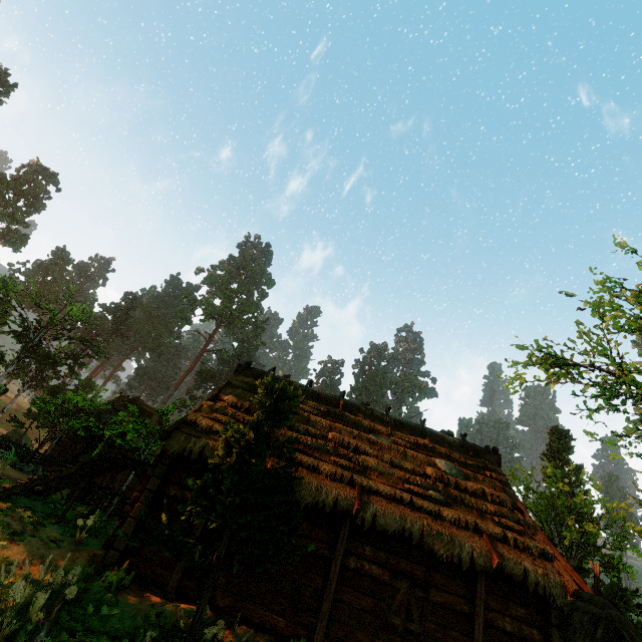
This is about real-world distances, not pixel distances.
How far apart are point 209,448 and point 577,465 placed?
47375 mm

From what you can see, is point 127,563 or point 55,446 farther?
point 55,446

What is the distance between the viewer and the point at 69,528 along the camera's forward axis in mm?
10133

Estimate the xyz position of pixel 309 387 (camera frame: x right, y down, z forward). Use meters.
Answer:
(-0.55, 3.20, 15.39)

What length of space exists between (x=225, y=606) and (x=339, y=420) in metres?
7.02

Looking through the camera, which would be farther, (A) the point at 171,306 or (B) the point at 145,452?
(A) the point at 171,306

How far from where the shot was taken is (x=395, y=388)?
7544 centimetres

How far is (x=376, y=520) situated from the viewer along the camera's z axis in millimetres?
9312

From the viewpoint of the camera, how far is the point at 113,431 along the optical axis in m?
13.7

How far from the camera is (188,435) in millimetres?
10141

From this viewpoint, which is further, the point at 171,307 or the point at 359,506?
the point at 171,307

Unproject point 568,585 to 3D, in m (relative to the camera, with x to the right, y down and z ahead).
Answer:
(6.77, 7.24, 8.79)

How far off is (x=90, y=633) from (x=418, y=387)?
235 ft

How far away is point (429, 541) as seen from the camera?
30.1 ft

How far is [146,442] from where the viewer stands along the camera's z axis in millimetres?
15055

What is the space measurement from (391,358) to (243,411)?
70451 mm

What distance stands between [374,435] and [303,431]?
304 centimetres

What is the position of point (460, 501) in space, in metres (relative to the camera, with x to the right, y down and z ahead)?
(4.77, 6.14, 10.94)

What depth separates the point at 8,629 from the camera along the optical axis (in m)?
5.41

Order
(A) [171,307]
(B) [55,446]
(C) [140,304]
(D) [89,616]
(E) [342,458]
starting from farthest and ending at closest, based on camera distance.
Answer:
(A) [171,307]
(C) [140,304]
(B) [55,446]
(E) [342,458]
(D) [89,616]

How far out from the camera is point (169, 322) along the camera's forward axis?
69.1m

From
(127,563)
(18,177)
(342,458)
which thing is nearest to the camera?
(127,563)

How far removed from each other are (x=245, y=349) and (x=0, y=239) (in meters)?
44.4
